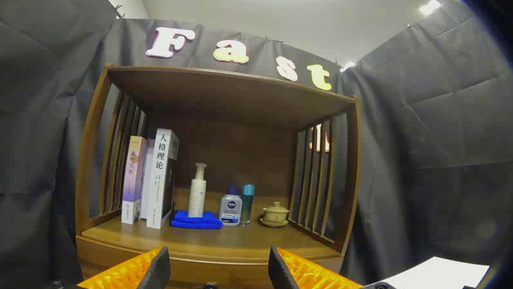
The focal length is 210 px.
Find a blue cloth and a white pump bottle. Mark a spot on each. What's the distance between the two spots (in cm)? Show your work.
Blue cloth: pixel (208, 221), depth ≈ 52.9 cm
White pump bottle: pixel (199, 184), depth ≈ 58.4 cm
Gap in the image plane ≈ 10.9 cm
Depth gap = 58.4 − 52.9 = 5.5 cm
Straight-line distance = √(gap in the image plane² + depth gap²) = √(10.9² + 5.5²) = 12.2 cm
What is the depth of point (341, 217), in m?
0.40
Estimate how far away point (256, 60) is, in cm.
120.8
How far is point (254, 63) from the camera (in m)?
1.20
